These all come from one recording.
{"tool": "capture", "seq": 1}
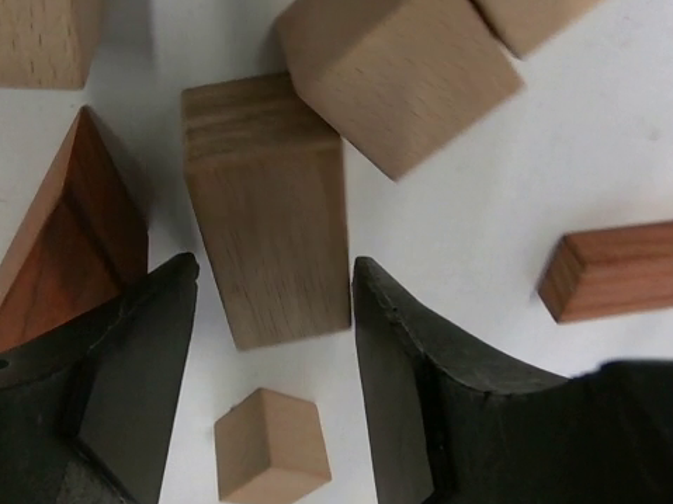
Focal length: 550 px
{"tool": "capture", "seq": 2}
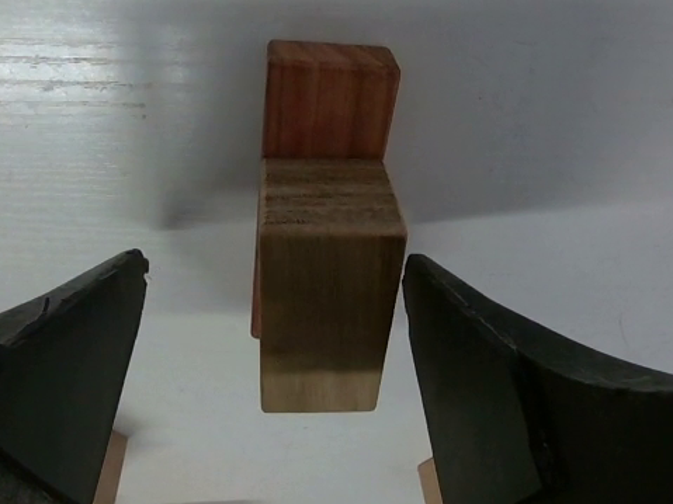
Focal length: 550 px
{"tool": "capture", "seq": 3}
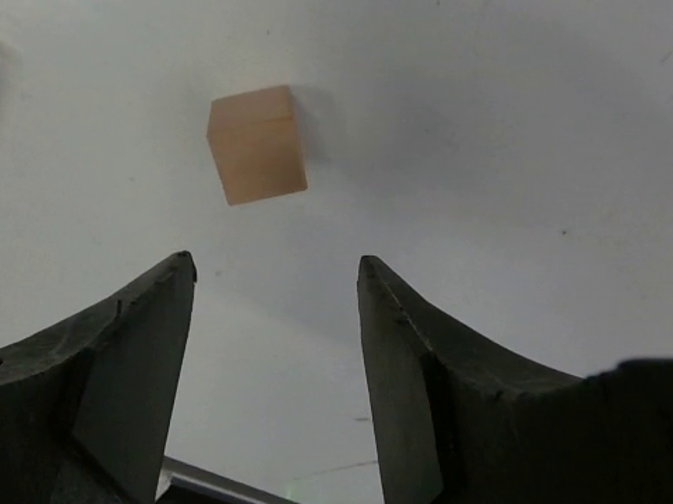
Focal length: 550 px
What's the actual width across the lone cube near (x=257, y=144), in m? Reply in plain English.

0.031 m wide.

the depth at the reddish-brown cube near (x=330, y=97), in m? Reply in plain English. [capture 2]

0.124 m.

